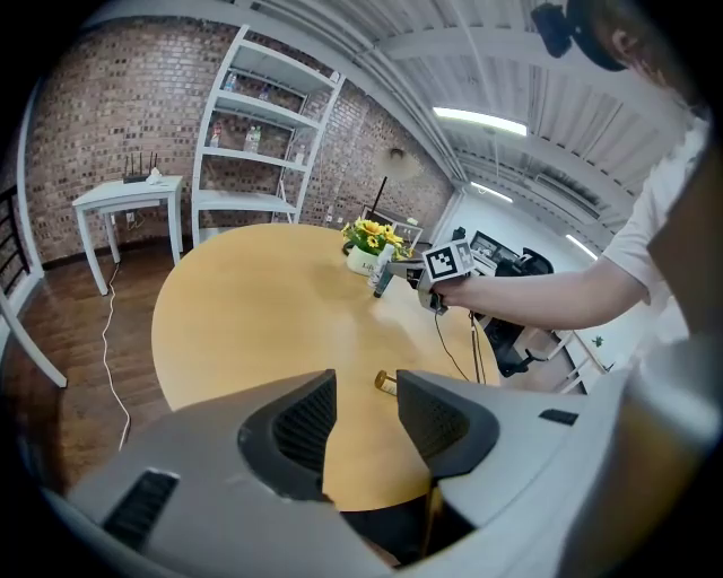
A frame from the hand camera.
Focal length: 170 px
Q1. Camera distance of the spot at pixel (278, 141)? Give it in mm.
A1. Its depth is about 1494 mm.

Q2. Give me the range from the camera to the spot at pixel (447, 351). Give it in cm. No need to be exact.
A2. 40 cm or so.

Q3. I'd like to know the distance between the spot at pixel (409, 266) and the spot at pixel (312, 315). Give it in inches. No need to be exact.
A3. roughly 9 in

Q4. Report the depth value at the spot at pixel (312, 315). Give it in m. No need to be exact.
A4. Approximately 0.35 m.

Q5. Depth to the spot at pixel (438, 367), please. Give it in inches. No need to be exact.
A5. I'd say 14 in.

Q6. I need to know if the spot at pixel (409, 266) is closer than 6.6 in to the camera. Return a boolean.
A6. False

